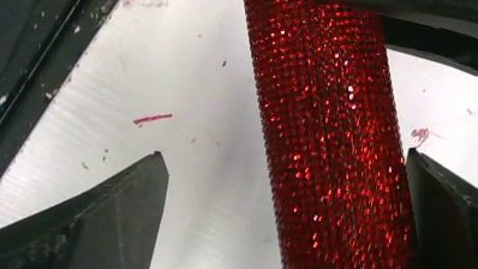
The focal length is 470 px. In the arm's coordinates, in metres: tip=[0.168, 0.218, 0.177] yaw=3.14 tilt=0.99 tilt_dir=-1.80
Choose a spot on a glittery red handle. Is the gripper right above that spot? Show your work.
Glittery red handle: at (336, 163)
Where the gripper would land: (284, 165)
Offset right in the image ≈ 0.000 m
Offset up in the image ≈ 0.002 m
Image right, in the arm's axes = (cos(yaw), sin(yaw)) = (cos(3.14), sin(3.14)) = (-1.000, 0.002)
Image up, in the arm's axes = (-sin(yaw), cos(yaw)) = (-0.002, -1.000)
Move = offset right × image right + offset up × image up = 0.000 × (-1.000, 0.002) + 0.002 × (-0.002, -1.000) = (0.000, -0.002) m
Goal = tip + move = (0.168, 0.218) + (0.000, -0.002) = (0.168, 0.216) m
Distance to move = √(0.000² + (-0.002)²) = 0.002 m
Lined up (within 0.02 m)? 0.002 < 0.02, so yes
